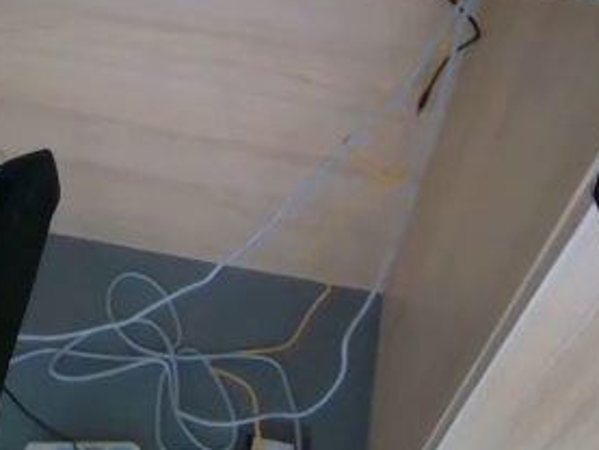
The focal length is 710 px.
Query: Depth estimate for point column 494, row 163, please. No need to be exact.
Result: Approx. 0.72 m.
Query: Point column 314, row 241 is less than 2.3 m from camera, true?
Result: Yes.
